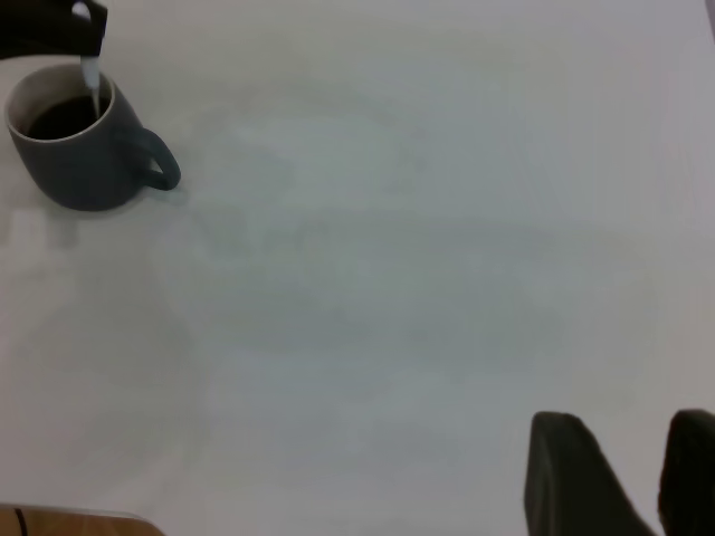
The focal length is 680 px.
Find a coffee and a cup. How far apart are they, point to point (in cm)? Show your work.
Coffee: at (73, 116), depth: about 55.7 cm
Cup: at (95, 168), depth: about 53.1 cm
Difference in the image plane: about 5.3 cm
Depth difference = 55.7 - 53.1 = 2.6 cm
Straight-line distance = sqrt(difference in the image plane^2 + depth difference^2) = sqrt(5.3^2 + 2.6^2) = 5.9 cm
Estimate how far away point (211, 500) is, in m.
0.458
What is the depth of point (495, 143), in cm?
61.3
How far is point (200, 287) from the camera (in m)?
0.540
